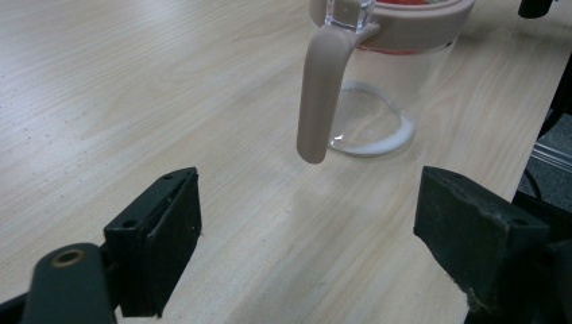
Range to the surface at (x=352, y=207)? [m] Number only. 0.170
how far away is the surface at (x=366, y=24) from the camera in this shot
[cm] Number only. 12.2
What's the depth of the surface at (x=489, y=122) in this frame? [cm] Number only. 21.9
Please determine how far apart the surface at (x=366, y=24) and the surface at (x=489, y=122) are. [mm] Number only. 156
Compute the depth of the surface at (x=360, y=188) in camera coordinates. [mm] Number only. 178
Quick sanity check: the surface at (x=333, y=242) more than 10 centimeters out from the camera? yes
